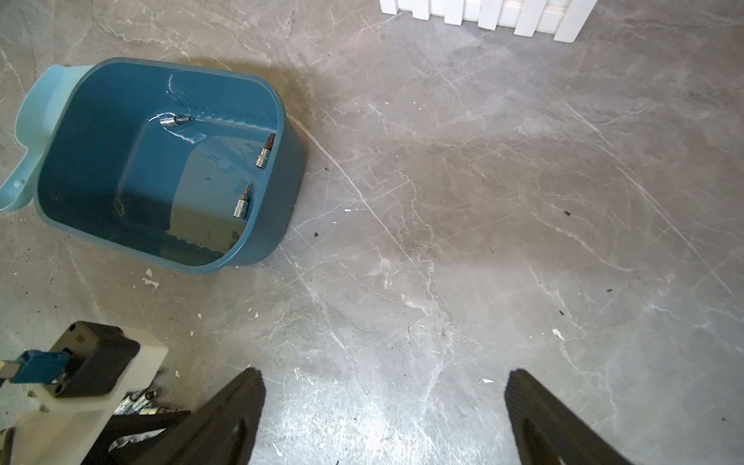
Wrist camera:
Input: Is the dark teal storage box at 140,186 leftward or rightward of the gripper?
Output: left
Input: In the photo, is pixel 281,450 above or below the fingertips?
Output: below
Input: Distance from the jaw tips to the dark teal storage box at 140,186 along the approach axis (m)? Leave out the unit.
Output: 0.234
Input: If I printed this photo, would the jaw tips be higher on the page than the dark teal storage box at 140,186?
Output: no
